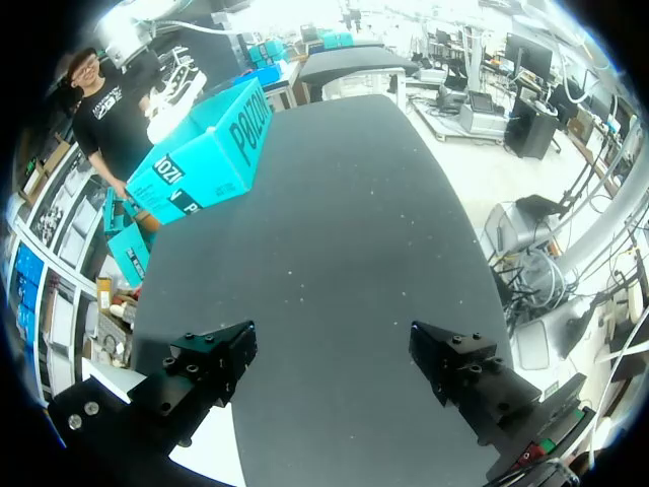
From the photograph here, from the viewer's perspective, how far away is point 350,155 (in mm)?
403

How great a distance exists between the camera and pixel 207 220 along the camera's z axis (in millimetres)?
391

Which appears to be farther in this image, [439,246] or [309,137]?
[309,137]

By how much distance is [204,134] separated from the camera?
273 mm

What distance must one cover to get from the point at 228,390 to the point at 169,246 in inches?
17.77

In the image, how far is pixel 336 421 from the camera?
0.191m

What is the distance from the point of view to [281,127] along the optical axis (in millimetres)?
531

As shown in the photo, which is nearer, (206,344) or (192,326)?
(206,344)

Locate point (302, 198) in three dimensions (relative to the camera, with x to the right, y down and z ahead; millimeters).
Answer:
(-46, -88, 365)

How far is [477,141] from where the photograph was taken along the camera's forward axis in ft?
4.541

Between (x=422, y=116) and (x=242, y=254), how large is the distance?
208.3 centimetres

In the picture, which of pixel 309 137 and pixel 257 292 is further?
pixel 309 137

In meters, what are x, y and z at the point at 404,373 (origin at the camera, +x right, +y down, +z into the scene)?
(0.086, 0.144, 0.206)

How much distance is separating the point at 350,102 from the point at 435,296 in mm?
602

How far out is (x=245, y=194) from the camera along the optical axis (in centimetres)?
40.3

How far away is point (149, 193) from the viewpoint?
1.077 feet

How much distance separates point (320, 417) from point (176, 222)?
1.615ft
